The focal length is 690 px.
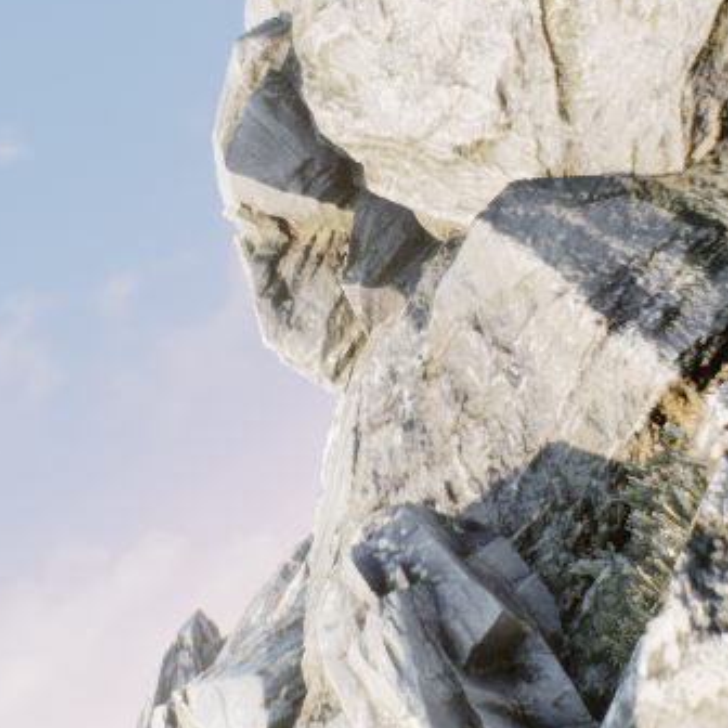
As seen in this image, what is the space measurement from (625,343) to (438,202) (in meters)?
6.61

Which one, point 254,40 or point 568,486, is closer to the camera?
point 568,486

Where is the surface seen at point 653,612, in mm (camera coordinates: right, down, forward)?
(2350, 1971, 6004)

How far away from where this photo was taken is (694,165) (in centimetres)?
868

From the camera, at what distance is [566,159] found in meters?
10.2

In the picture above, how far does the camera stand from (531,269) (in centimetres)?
925

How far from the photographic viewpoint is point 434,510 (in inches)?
360

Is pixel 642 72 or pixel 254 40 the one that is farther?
pixel 254 40

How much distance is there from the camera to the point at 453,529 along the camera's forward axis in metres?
8.86

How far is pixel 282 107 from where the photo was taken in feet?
53.6

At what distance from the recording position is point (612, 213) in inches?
358

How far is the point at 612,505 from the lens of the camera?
7536 mm

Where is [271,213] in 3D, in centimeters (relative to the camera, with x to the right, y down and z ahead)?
(-238, -395, 1747)

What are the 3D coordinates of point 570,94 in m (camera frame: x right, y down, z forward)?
(2.97, -3.91, 9.64)

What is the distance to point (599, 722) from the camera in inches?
260

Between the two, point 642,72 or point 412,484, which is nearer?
point 642,72

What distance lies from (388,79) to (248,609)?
13.9m

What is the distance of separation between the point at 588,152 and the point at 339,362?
9789mm

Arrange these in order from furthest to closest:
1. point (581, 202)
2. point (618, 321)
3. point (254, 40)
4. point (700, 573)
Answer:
point (254, 40), point (581, 202), point (618, 321), point (700, 573)

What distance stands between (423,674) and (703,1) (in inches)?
300

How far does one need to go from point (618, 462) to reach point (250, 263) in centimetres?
1318

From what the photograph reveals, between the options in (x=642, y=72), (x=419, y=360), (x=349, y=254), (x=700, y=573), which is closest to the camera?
(x=700, y=573)

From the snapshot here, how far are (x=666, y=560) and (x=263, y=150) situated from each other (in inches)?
514
